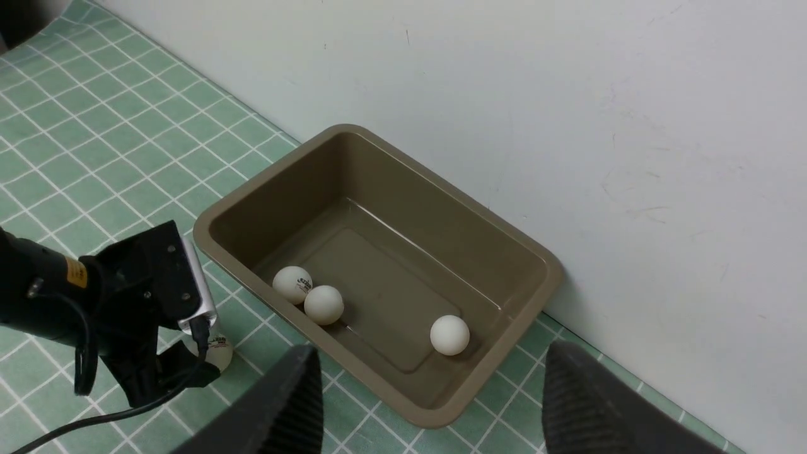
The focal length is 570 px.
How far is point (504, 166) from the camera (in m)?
0.547
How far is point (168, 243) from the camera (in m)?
0.419
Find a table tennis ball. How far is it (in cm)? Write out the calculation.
Position in the image: (449, 335)
Edges: (449, 314), (449, 355)
Span in the image = 355 - 314 = 41 px
True span ≈ 4.0 cm
Depth = focal length * true span / span in the image = 570 * 4.0 / 41 = 55.6 cm
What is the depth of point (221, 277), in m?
0.610
